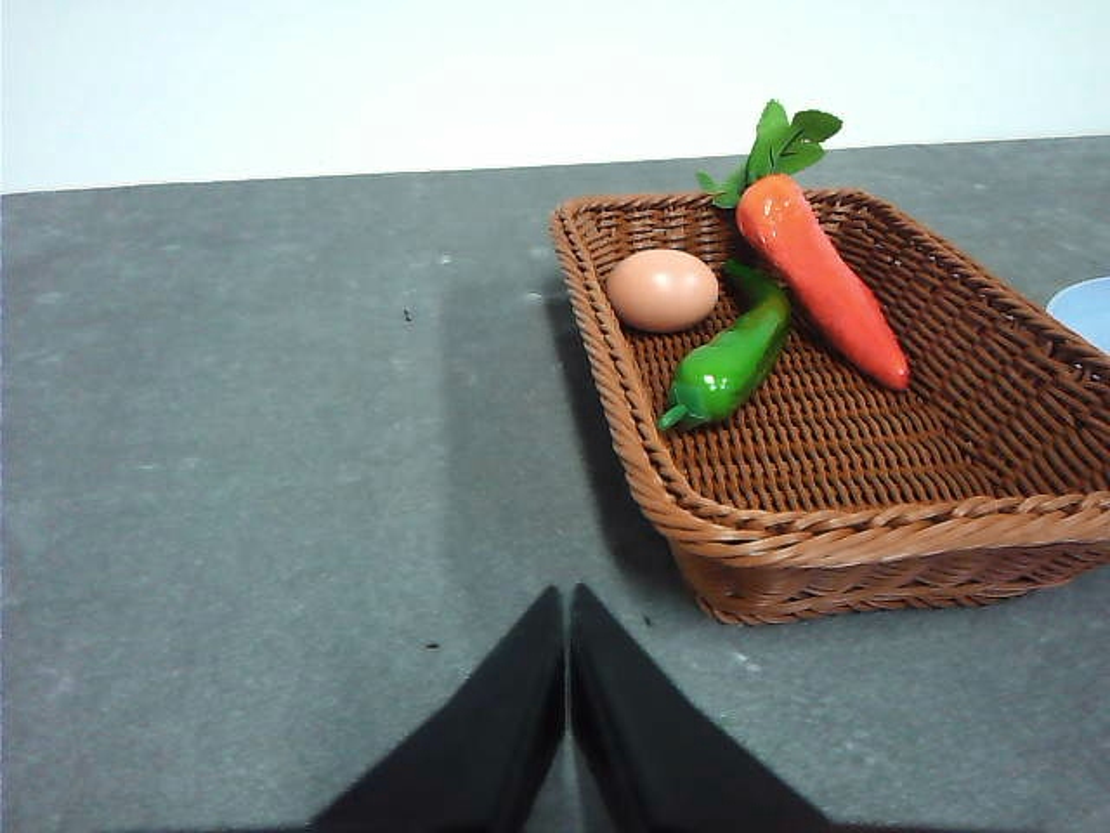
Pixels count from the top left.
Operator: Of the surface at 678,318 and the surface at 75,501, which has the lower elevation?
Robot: surface at 75,501
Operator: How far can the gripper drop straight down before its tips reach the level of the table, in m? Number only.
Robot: 0.121
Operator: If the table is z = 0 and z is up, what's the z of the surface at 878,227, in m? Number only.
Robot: 0.055
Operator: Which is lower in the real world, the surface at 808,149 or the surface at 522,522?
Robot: surface at 522,522
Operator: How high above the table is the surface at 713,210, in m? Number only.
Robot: 0.055
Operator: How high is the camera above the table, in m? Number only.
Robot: 0.215
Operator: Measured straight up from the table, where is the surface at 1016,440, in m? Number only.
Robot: 0.028
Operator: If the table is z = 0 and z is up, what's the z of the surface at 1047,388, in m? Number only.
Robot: 0.048
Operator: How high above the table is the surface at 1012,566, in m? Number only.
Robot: 0.033
